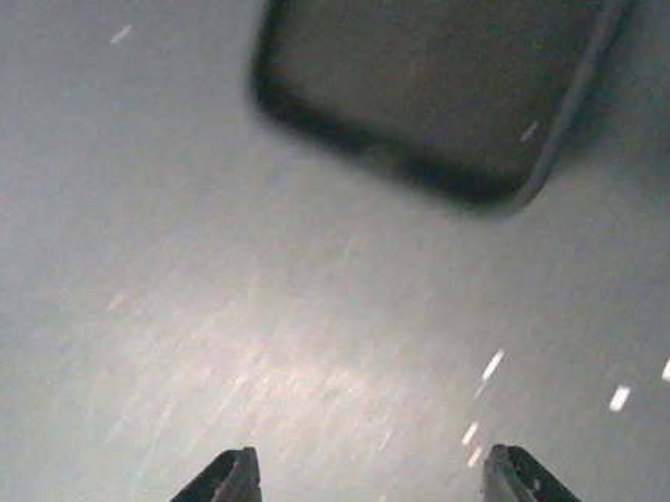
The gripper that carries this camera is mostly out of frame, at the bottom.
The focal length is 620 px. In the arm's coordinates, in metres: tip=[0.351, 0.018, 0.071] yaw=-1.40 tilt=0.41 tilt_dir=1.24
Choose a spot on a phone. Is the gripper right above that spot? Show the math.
Phone: pixel (440, 27)
Where the gripper would land: (464, 334)
Offset right in the picture ≈ -0.008 m
Offset up in the picture ≈ 0.073 m
Picture right, in the arm's axes = (cos(yaw), sin(yaw)) = (cos(-1.40), sin(-1.40)) = (0.170, -0.985)
Picture up, in the arm's axes = (-sin(yaw), cos(yaw)) = (0.985, 0.170)
Move = offset right × picture right + offset up × picture up = -0.008 × (0.170, -0.985) + 0.073 × (0.985, 0.170) = (0.071, 0.020) m
Goal = tip + move = (0.351, 0.018) + (0.071, 0.020) = (0.422, 0.038) m
Distance to move = √(0.071² + 0.020²) = 0.074 m
Lined up (within 0.02 m)? 0.074 ≥ 0.02, so no
